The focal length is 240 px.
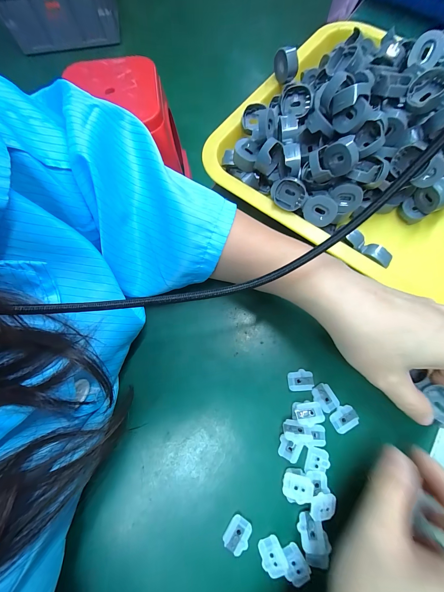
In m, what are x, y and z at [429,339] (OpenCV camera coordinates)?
(0.123, 0.026, 0.141)

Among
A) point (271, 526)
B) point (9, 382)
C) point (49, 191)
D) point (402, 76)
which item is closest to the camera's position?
point (9, 382)

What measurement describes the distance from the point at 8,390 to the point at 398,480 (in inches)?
9.45

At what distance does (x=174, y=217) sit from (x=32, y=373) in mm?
133

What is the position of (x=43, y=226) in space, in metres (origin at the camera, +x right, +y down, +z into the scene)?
(-0.102, -0.040, 0.135)

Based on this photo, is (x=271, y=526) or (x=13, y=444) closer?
(x=13, y=444)

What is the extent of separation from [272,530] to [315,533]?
0.031m

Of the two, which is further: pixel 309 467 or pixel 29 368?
pixel 309 467

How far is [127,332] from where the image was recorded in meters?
0.177

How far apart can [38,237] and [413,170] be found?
20.0 cm

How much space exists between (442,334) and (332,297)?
64 mm

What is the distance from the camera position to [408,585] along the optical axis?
11.2 centimetres

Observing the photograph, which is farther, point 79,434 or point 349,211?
point 349,211

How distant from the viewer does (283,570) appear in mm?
168

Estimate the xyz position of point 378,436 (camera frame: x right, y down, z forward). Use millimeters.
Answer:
(127, 114, 192)

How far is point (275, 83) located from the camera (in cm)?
27.4

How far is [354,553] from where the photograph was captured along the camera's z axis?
131 millimetres

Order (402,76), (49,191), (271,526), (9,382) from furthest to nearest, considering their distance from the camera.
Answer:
(402,76)
(271,526)
(49,191)
(9,382)

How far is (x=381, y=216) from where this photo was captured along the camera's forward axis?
0.836 feet

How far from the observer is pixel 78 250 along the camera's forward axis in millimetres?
152

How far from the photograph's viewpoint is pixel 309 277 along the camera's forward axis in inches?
6.22

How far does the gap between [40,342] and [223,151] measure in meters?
0.229

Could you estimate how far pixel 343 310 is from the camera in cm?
15.0
